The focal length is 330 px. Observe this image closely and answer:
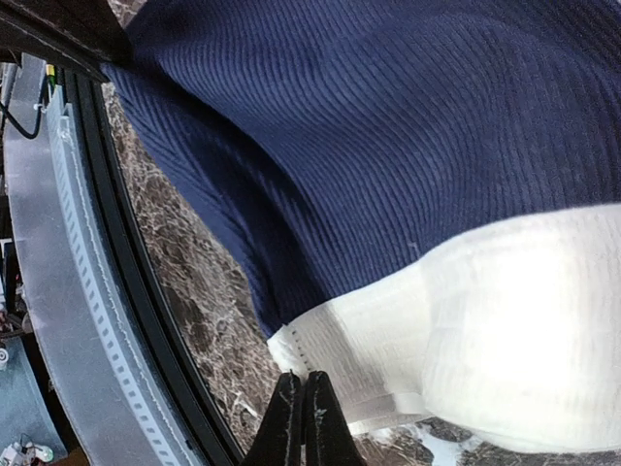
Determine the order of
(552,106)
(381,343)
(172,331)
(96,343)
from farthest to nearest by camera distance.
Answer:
(96,343) → (172,331) → (381,343) → (552,106)

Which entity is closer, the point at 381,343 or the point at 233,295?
the point at 381,343

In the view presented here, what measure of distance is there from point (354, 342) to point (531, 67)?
0.299ft

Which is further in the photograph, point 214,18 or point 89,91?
point 89,91

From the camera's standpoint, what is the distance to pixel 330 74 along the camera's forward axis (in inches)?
3.56

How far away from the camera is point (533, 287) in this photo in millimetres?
53

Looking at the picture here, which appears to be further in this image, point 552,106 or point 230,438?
point 230,438

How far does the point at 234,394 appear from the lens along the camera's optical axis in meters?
0.154

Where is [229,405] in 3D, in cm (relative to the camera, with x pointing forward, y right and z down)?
(15.7, -3.8, 9.1)

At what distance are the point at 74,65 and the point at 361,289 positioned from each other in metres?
0.118

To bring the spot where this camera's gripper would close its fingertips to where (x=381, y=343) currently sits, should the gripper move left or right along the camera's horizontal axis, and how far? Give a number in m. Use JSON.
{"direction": "right", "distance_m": 0.023}

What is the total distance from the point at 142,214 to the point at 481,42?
18.5cm

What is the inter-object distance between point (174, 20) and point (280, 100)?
2.71 inches

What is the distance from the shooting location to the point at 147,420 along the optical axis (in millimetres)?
216

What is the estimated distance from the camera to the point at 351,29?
0.292 ft

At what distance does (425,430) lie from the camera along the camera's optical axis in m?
0.100

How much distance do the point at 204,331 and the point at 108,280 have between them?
0.110m

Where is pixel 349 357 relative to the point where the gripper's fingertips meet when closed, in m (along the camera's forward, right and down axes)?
(0.002, 0.014, -0.014)

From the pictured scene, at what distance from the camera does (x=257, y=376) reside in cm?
14.2

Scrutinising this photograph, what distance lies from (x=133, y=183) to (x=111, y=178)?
3.6cm

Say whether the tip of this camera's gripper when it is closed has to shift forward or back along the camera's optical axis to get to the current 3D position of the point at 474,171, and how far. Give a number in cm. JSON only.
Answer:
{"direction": "back", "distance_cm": 2.1}

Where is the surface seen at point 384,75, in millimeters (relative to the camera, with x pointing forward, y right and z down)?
(84, 23, -44)

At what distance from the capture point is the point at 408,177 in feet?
0.284

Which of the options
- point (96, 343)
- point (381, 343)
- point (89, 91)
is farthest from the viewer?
point (96, 343)

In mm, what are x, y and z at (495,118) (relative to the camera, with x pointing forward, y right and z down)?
(69, 48, -28)

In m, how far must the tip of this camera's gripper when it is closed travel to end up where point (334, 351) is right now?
0.019

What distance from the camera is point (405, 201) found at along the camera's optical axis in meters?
0.087
